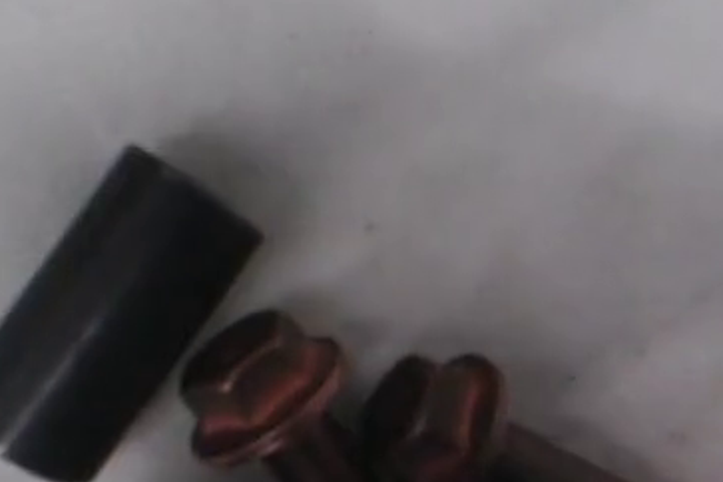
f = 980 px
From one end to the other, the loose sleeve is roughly 3.3 cm.
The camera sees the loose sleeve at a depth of 10.0 cm.
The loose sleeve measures 1.7 cm across.
